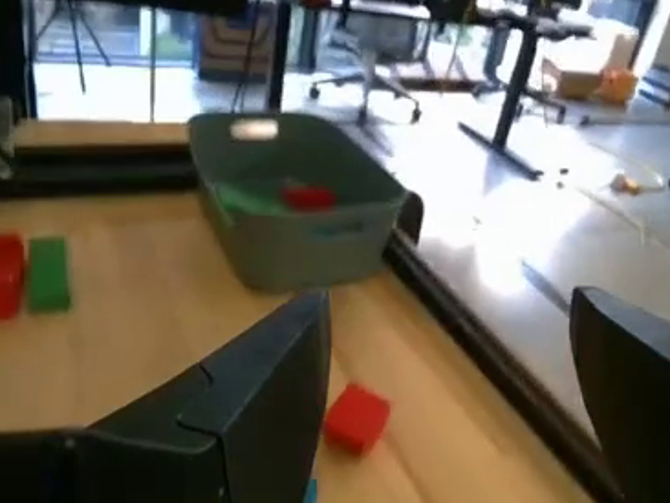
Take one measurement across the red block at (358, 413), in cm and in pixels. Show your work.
Actual size ≈ 3.7 cm
Edge pixels: (341, 450), (370, 391)
Size in pixels = √((370 − 341)² + (450 − 391)²) = 66 px
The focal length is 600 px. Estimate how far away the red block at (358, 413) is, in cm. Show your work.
Distance from the camera = focal length × actual size ÷ size in pixels = 600 × 3.7 ÷ 66 = 33.6 cm
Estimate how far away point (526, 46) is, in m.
3.274
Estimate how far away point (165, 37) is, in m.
3.215
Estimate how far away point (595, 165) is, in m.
3.425
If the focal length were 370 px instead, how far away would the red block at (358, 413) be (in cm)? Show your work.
Distance from the camera = focal length × actual size ÷ size in pixels = 370 × 3.7 ÷ 66 = 20.7 cm
